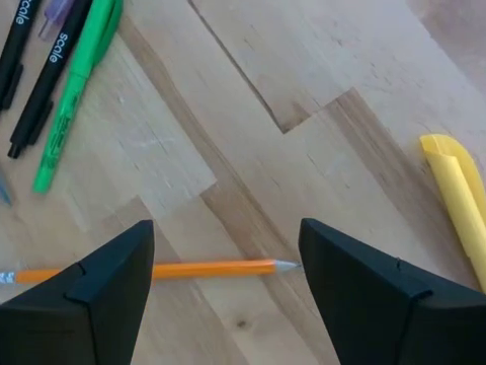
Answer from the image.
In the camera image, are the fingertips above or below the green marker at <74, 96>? below
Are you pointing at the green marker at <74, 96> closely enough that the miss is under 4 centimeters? no
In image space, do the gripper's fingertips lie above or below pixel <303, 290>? above
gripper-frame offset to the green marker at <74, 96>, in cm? left 8.7, up 3.4, forward 10.5
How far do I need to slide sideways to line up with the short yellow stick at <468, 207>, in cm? right 11.7
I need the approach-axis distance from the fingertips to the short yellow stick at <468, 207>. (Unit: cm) 4.7
